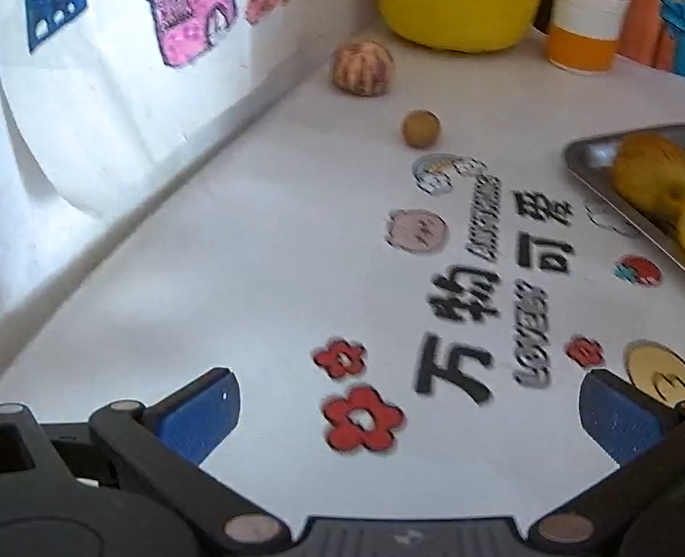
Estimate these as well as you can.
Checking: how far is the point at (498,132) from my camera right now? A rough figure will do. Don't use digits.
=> thirty-seven centimetres
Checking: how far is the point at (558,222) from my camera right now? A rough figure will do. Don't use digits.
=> twenty-nine centimetres
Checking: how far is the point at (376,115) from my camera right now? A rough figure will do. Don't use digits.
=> thirty-nine centimetres
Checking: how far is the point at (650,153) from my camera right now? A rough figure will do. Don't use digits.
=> twenty-seven centimetres
